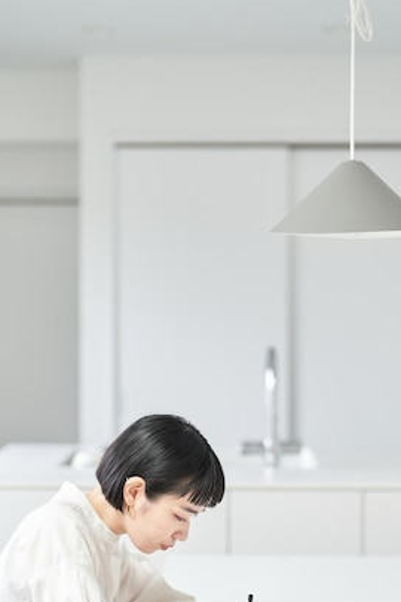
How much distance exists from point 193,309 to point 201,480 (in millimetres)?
3424

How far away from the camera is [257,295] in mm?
5391

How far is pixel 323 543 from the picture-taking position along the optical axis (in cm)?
387

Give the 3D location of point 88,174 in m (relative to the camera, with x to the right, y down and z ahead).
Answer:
(-0.50, -0.56, 5.37)

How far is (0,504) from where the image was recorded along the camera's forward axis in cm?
389

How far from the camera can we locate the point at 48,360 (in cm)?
620

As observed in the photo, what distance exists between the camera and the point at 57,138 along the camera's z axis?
5.67 meters

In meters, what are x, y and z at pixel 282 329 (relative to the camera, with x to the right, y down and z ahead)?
(0.37, 0.13, 5.38)

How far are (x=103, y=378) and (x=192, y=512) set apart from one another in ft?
11.1

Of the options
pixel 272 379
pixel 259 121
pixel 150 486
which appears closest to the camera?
pixel 150 486

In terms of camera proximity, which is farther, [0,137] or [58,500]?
[0,137]

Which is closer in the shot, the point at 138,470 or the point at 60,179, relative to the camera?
the point at 138,470

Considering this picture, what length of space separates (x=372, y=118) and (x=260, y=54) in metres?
0.56

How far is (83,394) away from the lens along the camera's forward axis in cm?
537

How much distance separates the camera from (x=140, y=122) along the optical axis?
5340 millimetres

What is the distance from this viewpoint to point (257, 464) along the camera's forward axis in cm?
432

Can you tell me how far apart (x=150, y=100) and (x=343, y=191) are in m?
3.01

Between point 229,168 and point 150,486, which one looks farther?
point 229,168

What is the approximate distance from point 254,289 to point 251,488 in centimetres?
167

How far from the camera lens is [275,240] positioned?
17.7ft

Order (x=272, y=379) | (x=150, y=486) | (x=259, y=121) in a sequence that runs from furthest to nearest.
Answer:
(x=259, y=121), (x=272, y=379), (x=150, y=486)

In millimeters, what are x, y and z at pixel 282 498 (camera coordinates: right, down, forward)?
(268, 642, 3871)

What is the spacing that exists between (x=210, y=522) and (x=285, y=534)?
9.9 inches
